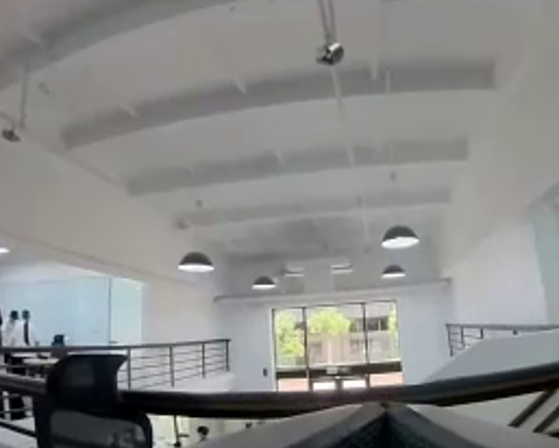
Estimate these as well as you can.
Is the spot at (175,177) or the spot at (212,85) the nearer one?
Answer:
the spot at (212,85)
Is the spot at (275,116) or the spot at (438,327) the nearer one?
Answer:
the spot at (275,116)
Is the spot at (103,112) or the spot at (370,38) the nearer one?
Answer:
the spot at (370,38)
Could you estimate how far the spot at (383,357) is from the camera in centimetres?
Answer:
646 cm
How far is it from the spot at (175,177) over to the spot at (383,357) in centimetres?
Answer:
542 cm
Distance between the spot at (370,38) and the spot at (212,85) please
I need it in centimetres.
Answer:
188 cm
